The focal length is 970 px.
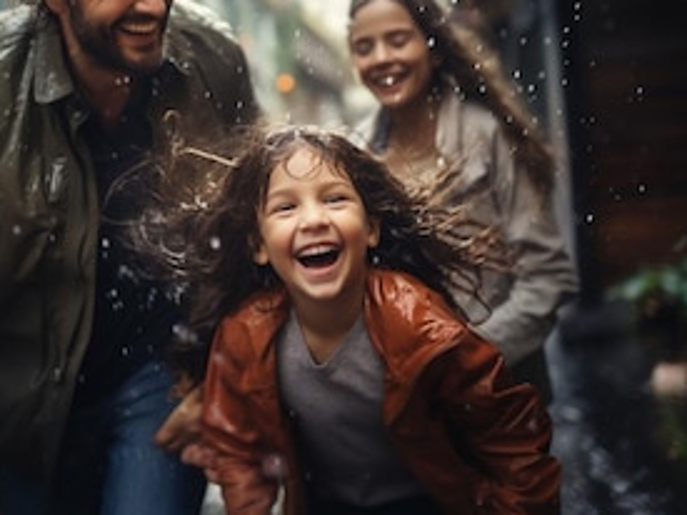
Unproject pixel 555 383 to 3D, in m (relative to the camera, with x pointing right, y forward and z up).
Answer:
(1.39, 6.82, -0.83)

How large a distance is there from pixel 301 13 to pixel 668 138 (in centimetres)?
2721

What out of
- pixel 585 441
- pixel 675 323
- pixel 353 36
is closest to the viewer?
pixel 353 36

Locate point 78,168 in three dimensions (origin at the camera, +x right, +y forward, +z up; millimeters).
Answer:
(-703, 2512, 234)

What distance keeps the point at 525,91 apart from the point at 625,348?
8.24ft

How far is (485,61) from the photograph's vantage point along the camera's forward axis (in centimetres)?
344

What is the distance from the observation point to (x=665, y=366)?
6479 mm

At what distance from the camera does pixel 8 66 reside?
2.52 m

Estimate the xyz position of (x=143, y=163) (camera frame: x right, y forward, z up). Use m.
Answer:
(-0.55, 2.62, 0.26)

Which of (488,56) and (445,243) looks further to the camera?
(488,56)

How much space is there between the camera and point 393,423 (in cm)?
221

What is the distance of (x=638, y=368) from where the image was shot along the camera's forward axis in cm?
702

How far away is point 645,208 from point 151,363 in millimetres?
5923

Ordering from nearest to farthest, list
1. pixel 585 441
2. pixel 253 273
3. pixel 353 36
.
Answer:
pixel 253 273 → pixel 353 36 → pixel 585 441

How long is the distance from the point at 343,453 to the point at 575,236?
606 centimetres

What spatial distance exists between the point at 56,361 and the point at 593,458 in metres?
3.46

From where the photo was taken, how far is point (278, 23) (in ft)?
113

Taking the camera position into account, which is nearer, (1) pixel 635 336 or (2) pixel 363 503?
(2) pixel 363 503

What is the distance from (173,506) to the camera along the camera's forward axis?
2.45 m

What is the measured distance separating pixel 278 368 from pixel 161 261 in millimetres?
473

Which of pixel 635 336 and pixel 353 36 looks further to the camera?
pixel 635 336

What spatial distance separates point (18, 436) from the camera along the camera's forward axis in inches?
96.7

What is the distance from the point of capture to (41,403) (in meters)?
2.44
